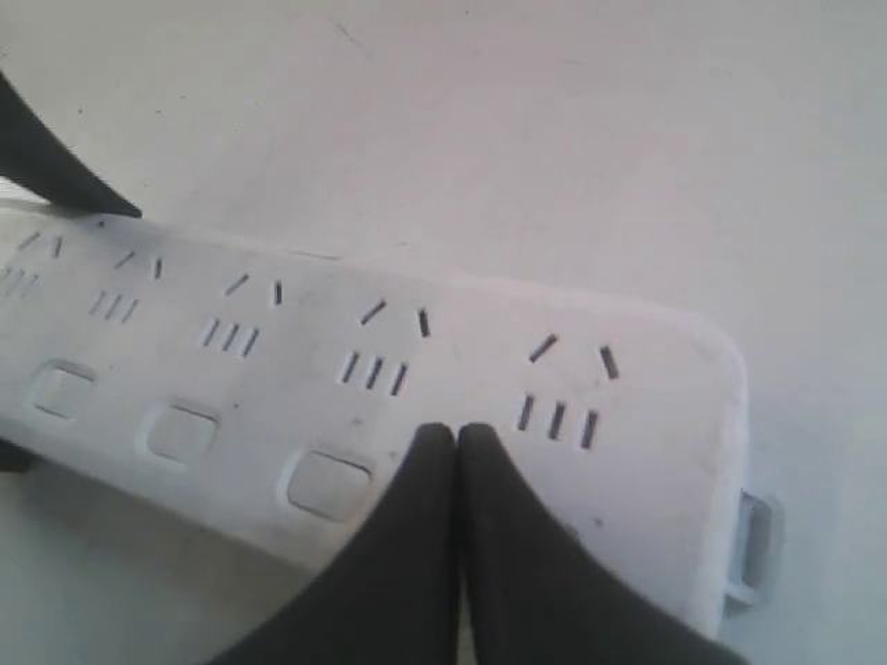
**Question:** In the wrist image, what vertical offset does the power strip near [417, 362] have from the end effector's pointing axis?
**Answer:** up by 0.5 in

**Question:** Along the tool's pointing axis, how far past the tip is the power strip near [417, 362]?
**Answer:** 0.8 in

